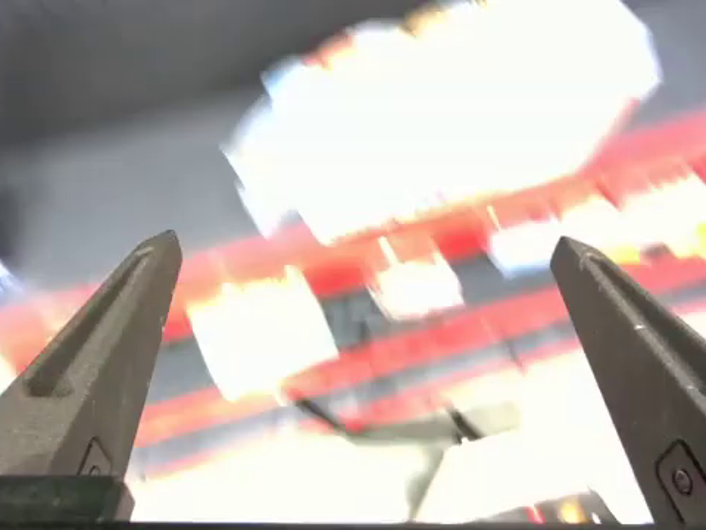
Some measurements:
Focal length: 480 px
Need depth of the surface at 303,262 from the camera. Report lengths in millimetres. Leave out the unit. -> 350
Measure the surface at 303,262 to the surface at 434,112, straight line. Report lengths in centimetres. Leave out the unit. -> 14.2
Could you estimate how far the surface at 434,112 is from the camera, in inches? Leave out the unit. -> 10.5
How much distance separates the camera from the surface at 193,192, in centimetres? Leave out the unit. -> 36.9
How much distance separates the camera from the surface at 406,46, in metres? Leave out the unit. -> 0.280
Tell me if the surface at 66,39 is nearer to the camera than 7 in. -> Nope
